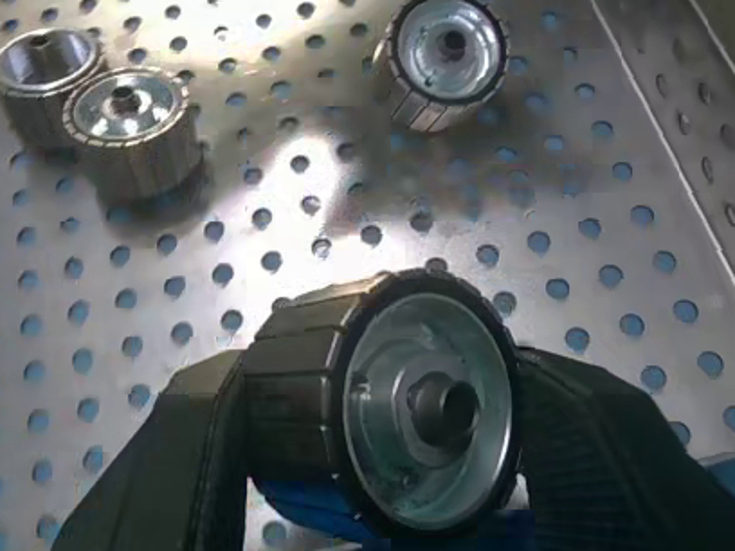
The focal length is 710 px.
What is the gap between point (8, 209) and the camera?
0.222 m

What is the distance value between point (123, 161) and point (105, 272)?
0.034 metres

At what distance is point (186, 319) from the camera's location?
7.97 inches

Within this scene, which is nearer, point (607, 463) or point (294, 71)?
point (607, 463)

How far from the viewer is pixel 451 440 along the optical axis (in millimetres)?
98

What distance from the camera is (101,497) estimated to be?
0.070 m

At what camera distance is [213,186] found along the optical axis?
0.724 feet

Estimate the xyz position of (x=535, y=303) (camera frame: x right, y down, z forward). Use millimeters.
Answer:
(46, 8, 199)

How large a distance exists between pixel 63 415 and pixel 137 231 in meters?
0.060

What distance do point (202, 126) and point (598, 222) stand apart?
126 mm

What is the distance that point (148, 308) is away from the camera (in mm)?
205

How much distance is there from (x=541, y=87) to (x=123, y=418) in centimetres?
16.0

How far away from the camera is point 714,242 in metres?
0.204

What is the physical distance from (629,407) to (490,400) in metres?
0.024

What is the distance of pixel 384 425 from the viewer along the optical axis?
0.096 metres

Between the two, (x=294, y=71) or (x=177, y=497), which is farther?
(x=294, y=71)

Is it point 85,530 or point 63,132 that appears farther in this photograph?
point 63,132

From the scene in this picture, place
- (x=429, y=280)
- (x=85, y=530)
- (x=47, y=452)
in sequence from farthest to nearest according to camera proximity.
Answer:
1. (x=47, y=452)
2. (x=429, y=280)
3. (x=85, y=530)

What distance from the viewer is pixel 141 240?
0.214 m

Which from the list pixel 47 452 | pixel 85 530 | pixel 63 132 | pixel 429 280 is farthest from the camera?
pixel 63 132

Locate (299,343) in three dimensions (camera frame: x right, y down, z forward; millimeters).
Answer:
(-10, 10, 99)

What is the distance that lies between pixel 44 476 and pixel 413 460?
135mm

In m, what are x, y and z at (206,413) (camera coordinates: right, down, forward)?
(-0.019, 0.017, 0.083)
